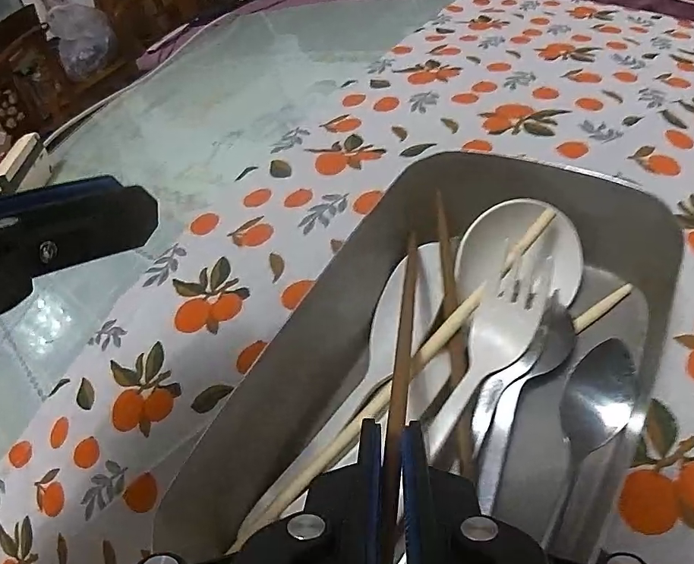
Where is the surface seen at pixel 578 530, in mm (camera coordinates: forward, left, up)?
(133, -80, -87)

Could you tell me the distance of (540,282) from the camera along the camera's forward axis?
17.3cm

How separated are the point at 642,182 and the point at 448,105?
162mm

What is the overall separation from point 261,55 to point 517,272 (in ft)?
1.76

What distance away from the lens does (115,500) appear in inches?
7.75

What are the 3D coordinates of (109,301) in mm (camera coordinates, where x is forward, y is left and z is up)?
(314, 175, -11)

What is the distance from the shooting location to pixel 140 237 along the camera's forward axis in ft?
0.42

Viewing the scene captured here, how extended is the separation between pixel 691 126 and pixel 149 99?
2.171ft

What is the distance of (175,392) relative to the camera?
0.23 meters

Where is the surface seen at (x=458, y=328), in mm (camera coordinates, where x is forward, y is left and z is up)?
(174, -42, -17)

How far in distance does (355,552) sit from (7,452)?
0.972 ft

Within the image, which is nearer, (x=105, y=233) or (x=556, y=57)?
(x=105, y=233)

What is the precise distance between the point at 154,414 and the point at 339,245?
0.453ft

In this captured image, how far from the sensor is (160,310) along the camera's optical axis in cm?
27.6

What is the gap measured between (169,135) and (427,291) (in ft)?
1.33

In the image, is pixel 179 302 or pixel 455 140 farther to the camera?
pixel 455 140

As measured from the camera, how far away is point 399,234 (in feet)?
0.69

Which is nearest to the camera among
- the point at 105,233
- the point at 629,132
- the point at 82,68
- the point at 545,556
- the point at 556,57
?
the point at 545,556

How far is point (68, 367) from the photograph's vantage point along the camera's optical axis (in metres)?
0.28

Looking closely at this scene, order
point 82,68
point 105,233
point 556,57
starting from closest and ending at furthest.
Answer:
point 105,233 → point 556,57 → point 82,68

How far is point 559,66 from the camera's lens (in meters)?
0.35

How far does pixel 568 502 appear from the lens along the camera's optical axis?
0.461 feet

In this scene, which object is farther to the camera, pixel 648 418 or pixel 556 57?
pixel 556 57
